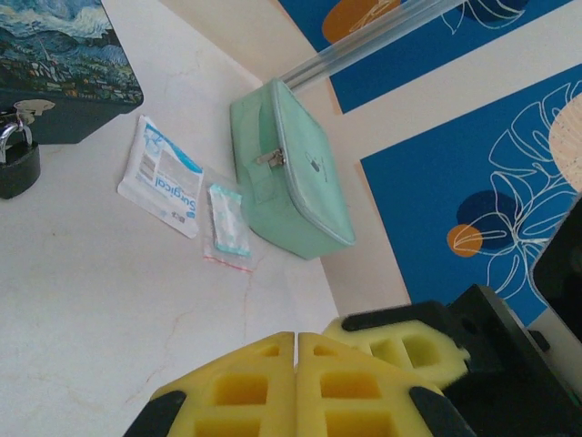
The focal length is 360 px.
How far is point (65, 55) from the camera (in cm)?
22.4
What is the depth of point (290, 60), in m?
0.768
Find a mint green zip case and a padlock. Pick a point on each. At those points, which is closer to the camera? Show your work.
Mint green zip case: at (294, 202), depth ≈ 46.9 cm
Padlock: at (19, 158), depth ≈ 22.3 cm
Comparison: 22.3 < 46.9
Closer to the camera: padlock
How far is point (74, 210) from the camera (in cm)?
27.4
